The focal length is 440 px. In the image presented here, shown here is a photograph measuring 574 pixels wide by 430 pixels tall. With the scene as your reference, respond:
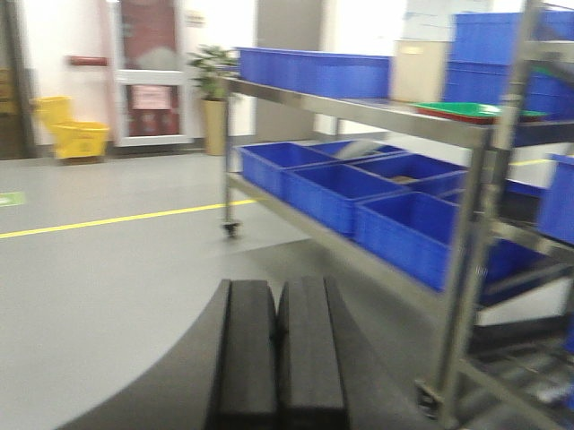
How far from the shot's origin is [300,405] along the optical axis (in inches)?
2.86

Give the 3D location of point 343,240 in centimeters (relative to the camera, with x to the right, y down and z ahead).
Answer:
(23.7, 16.8, 161.6)

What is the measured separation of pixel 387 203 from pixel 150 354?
101.1 cm

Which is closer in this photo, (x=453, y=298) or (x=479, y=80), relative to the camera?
(x=453, y=298)

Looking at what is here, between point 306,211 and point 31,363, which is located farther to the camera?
point 306,211

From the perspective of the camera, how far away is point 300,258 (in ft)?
7.583

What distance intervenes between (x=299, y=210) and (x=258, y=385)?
5.885ft

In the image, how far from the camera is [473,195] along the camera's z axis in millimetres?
1118

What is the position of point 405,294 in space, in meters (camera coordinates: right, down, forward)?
(0.393, 0.310, 1.380)

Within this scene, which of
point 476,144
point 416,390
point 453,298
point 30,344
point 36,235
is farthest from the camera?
point 36,235

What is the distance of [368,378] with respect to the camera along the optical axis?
78 millimetres

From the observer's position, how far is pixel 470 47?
154.0cm

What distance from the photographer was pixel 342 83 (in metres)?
1.736

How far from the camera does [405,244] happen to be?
1397mm

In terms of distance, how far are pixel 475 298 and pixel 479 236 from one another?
0.171 metres

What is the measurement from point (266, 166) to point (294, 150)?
0.398 meters

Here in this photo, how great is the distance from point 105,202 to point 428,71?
2208mm

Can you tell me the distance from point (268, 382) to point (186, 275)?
2.064m

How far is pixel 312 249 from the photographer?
2407mm

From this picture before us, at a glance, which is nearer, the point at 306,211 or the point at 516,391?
the point at 516,391

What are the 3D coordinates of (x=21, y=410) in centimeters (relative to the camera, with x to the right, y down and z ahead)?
(-75.3, 63.0, 128.3)

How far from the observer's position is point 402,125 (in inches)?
50.15

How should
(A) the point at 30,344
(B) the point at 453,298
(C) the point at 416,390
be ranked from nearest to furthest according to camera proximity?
(B) the point at 453,298 < (C) the point at 416,390 < (A) the point at 30,344
